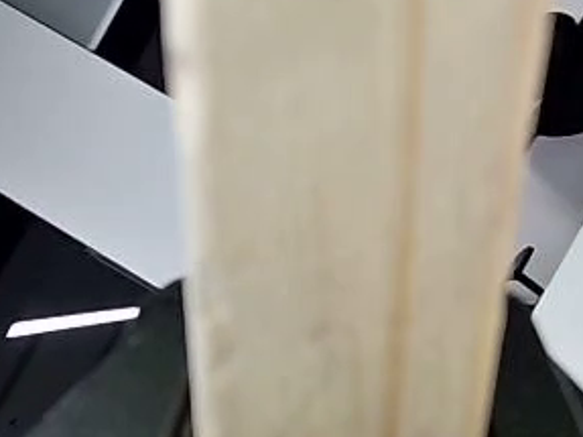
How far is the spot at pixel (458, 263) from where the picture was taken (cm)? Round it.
5 centimeters
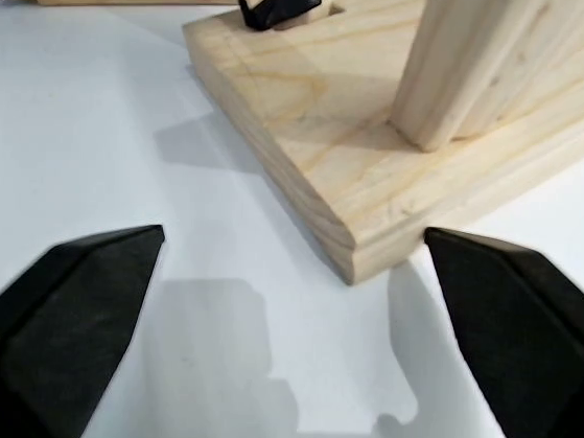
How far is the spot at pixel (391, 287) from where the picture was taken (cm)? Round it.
10 centimeters
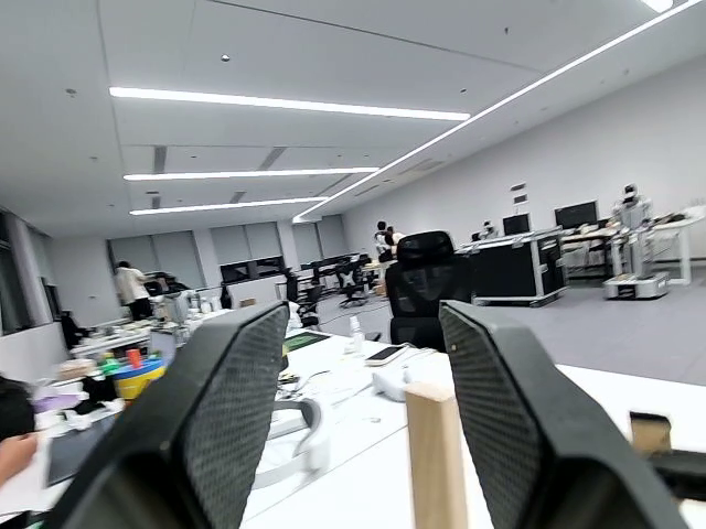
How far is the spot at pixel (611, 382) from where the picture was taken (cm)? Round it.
62 centimeters
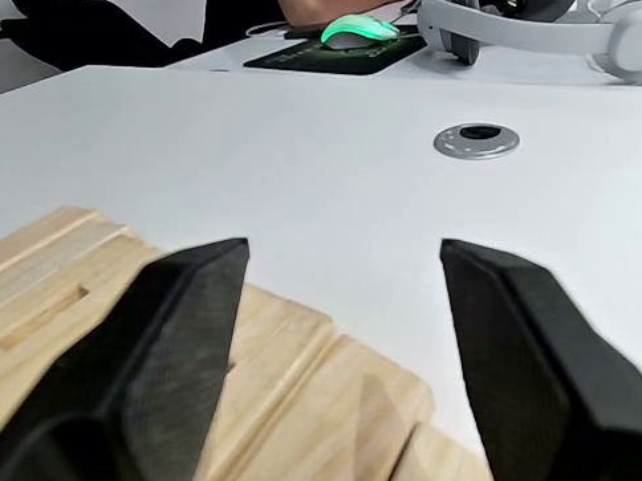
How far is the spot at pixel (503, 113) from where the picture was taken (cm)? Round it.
32 centimeters
